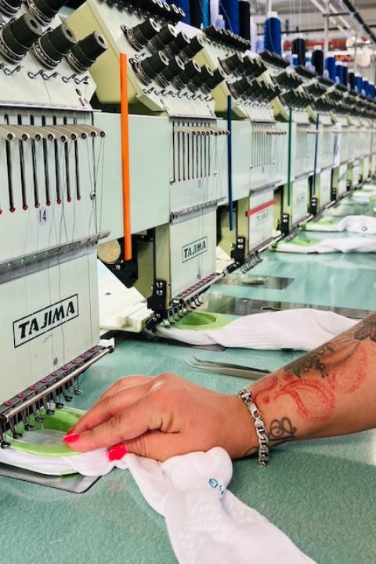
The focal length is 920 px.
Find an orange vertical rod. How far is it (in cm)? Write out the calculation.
Pixel: (124, 155)
Endpoints: (123, 53), (128, 258)
Span in the image = sqrt((128 - 123)^2 + (258 - 53)^2) = 205 px
True span: about 27.7 cm
Depth = focal length * true span / span in the image = 920 * 27.7 / 205 = 124.3 cm
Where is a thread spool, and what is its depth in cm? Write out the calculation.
Pixel: (272, 34)
Endpoints: (271, 12), (274, 52)
Span in the image = sqrt((274 - 271)^2 + (52 - 12)^2) = 40 px
True span: about 10.4 cm
Depth = focal length * true span / span in the image = 920 * 10.4 / 40 = 239.2 cm
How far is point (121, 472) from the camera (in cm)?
103.3
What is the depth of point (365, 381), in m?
1.010
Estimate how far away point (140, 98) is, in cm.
131.9
